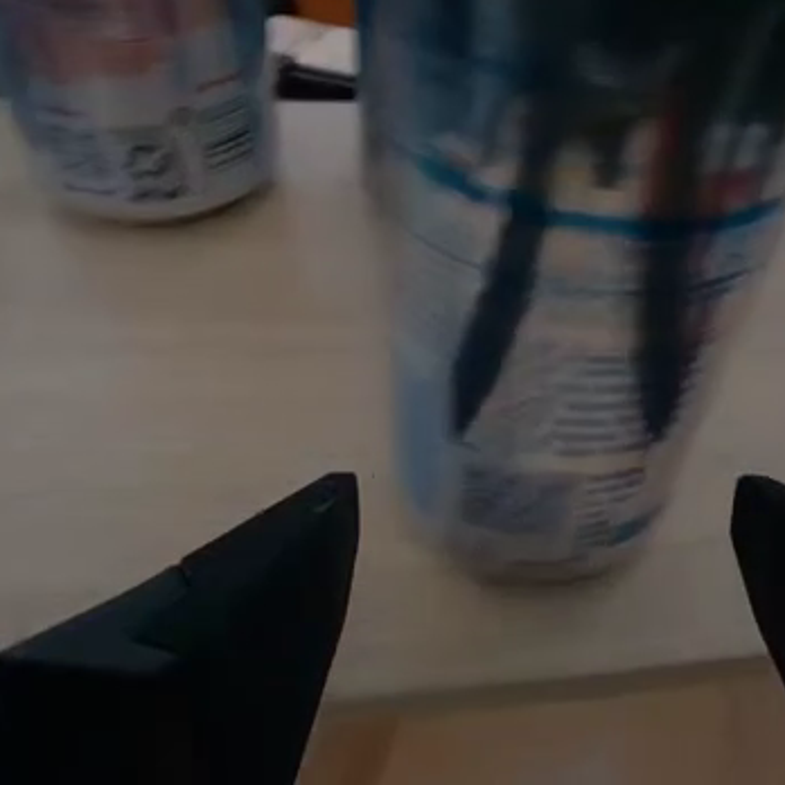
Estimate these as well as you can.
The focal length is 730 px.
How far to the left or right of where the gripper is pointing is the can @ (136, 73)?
Left by 0.082 m.
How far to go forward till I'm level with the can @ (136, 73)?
Approx. 0.064 m.
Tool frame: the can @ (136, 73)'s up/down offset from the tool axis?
Up by 0.065 m.
